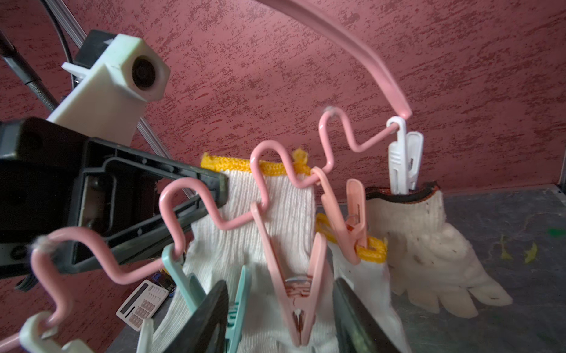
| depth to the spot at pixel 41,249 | 0.09 meters |
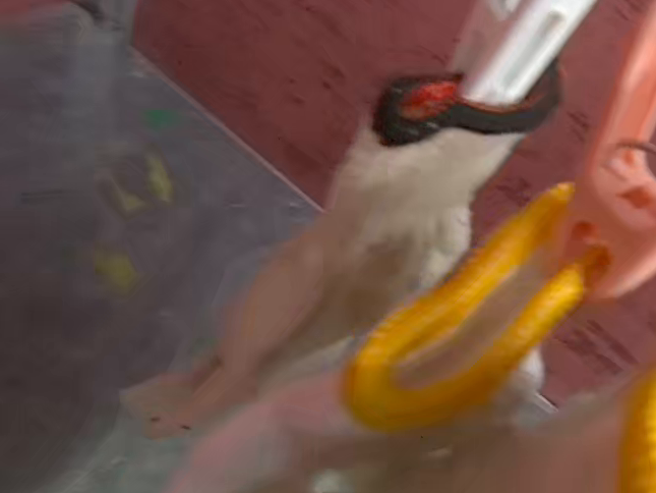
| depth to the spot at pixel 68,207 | 0.53 meters |
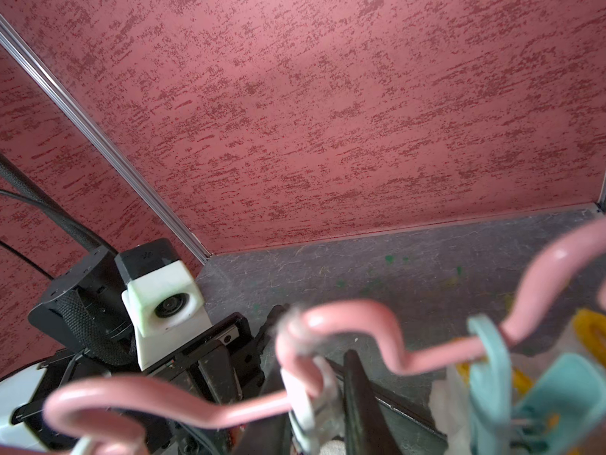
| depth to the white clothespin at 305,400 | 0.07 meters |
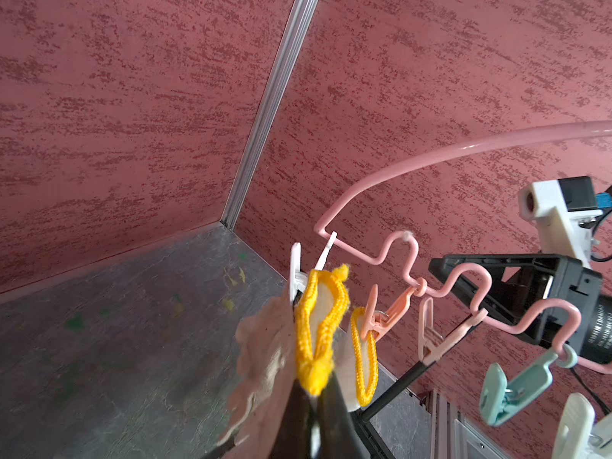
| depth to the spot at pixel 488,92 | 0.46 meters |
